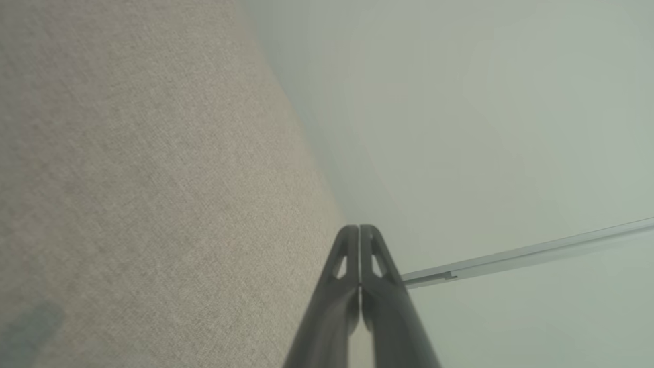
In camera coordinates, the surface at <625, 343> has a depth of 84.6 centimeters.
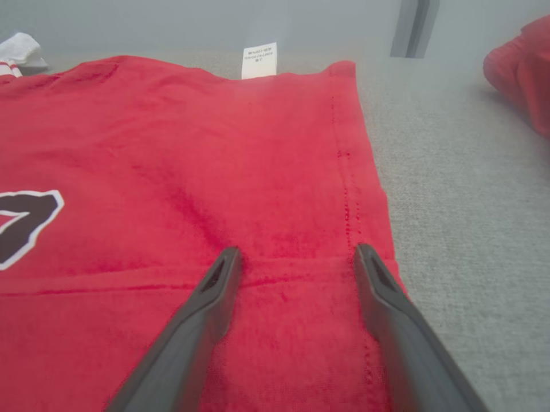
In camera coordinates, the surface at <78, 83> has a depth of 20.8 centimeters.
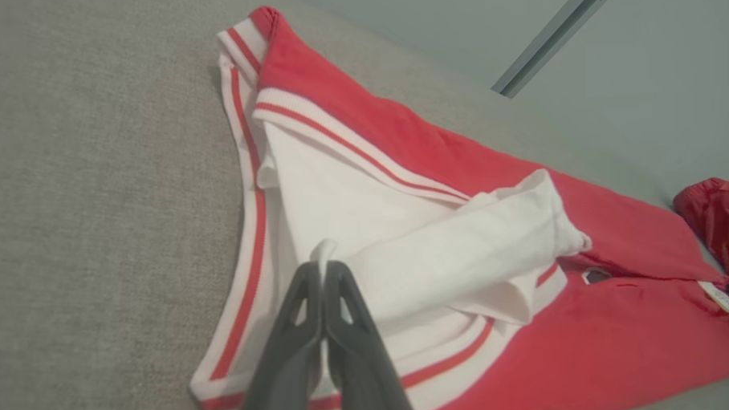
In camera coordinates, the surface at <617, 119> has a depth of 93.2 centimeters.
